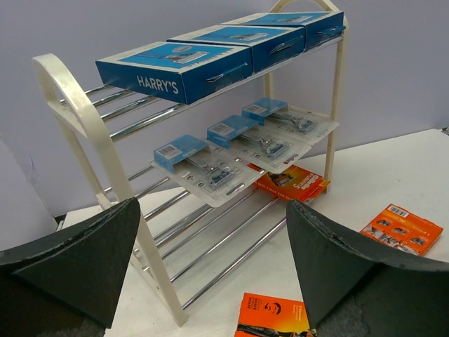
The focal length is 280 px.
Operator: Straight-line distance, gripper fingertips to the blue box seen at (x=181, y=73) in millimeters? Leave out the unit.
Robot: 170
